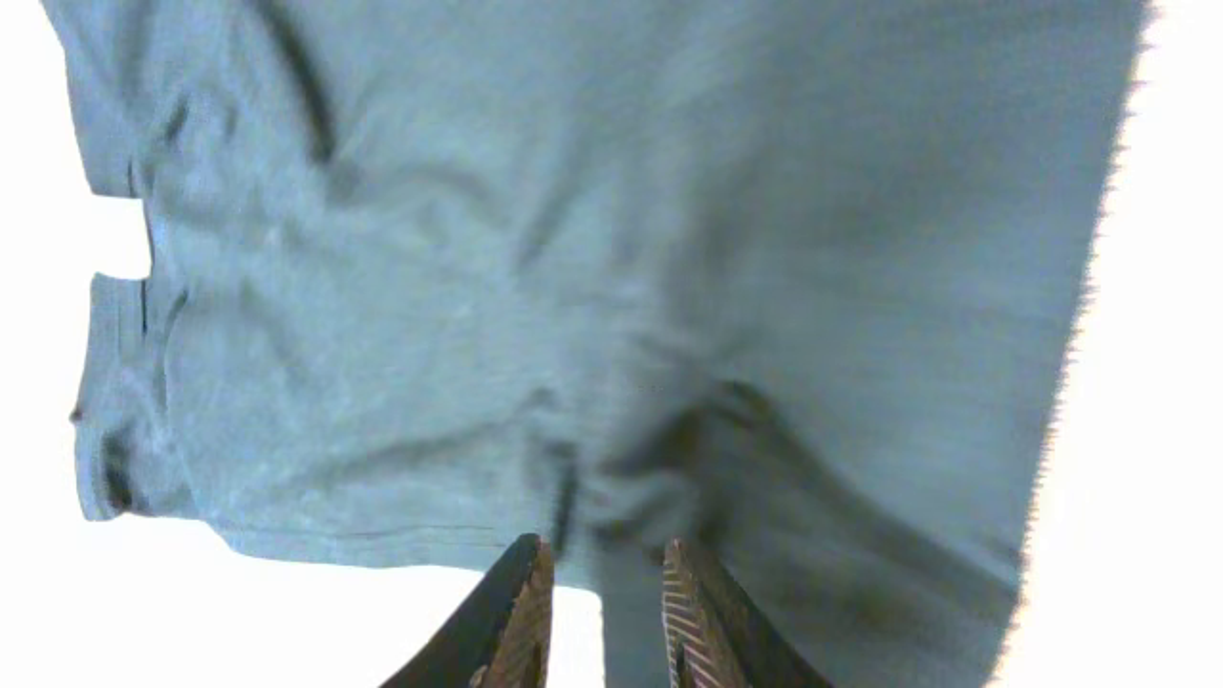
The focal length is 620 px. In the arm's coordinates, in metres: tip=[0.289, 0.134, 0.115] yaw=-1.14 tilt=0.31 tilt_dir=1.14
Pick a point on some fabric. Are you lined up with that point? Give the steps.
Fabric: at (572, 249)
Where the gripper would land: (678, 385)
Offset right in the image: about -0.038 m
Offset up in the image: about 0.043 m
Image right, in the arm's axes = (cos(yaw), sin(yaw)) = (cos(-1.14), sin(-1.14)) = (0.418, -0.909)
Image up, in the arm's axes = (-sin(yaw), cos(yaw)) = (0.909, 0.418)
Move = offset right * image right + offset up * image up = -0.038 * (0.418, -0.909) + 0.043 * (0.909, 0.418) = (0.023, 0.053) m
Goal = tip + move = (0.289, 0.134) + (0.023, 0.053) = (0.312, 0.187) m
Length of the move = sqrt(0.023^2 + 0.053^2) = 0.058 m
Lined up (within 0.02 m)? 0.058 >= 0.02, so no
